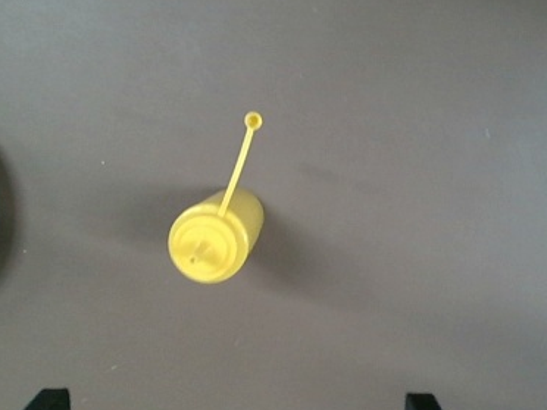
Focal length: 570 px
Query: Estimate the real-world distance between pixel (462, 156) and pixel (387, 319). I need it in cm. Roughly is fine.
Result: 15 cm
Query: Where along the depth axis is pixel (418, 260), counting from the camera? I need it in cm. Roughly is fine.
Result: 47 cm
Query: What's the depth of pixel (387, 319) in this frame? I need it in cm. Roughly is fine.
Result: 48 cm
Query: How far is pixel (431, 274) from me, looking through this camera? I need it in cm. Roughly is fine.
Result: 47 cm
